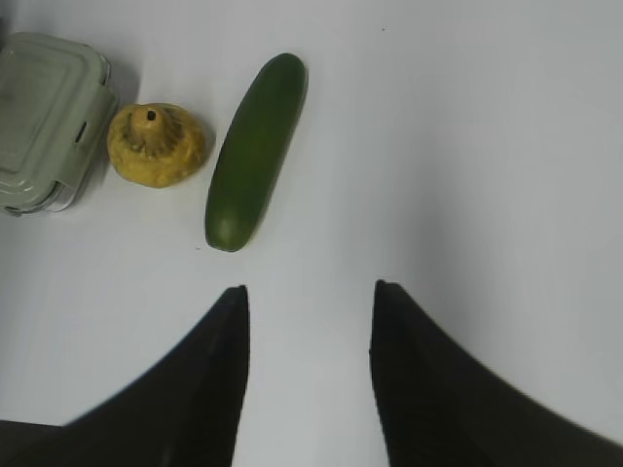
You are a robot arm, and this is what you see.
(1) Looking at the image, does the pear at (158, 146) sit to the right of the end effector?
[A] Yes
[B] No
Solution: [B]
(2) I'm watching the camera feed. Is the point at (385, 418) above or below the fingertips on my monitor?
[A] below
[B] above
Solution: [A]
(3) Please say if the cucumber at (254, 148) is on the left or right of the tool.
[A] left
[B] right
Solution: [A]
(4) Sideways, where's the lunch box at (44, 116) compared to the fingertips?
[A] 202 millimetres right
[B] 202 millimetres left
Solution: [B]
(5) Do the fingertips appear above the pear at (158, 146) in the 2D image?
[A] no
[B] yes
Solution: [A]
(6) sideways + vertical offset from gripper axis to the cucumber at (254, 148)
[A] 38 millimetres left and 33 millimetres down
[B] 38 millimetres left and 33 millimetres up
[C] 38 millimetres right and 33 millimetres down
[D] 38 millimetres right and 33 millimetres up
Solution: [A]
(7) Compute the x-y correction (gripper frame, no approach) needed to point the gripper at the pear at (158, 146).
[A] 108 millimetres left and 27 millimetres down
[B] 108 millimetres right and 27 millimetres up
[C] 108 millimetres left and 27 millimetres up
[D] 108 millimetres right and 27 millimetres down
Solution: [A]
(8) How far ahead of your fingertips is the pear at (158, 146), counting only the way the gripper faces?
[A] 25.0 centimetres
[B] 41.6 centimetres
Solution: [A]
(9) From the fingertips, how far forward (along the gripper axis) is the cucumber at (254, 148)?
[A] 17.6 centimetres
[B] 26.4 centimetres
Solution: [B]
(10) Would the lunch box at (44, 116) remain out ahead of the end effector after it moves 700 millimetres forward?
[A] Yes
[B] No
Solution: [B]
